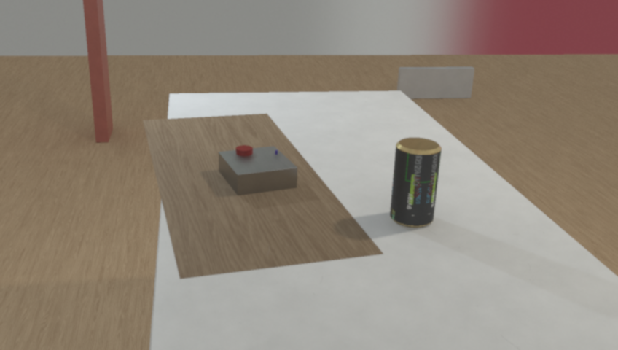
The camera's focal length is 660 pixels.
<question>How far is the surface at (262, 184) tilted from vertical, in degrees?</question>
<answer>about 0°</answer>
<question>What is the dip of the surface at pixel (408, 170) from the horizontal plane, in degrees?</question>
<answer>about 90°</answer>
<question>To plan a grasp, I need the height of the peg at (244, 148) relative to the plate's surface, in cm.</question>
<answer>about 1.0cm</answer>
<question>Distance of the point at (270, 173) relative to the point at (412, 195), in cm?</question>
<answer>about 24.7cm</answer>
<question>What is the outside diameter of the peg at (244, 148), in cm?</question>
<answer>about 2.9cm</answer>
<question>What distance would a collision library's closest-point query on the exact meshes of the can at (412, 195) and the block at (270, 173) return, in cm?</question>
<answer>about 17.4cm</answer>
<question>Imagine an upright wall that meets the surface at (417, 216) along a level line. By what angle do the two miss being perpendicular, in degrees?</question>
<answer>about 90°</answer>
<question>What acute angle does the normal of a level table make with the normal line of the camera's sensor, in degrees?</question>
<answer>about 68°</answer>
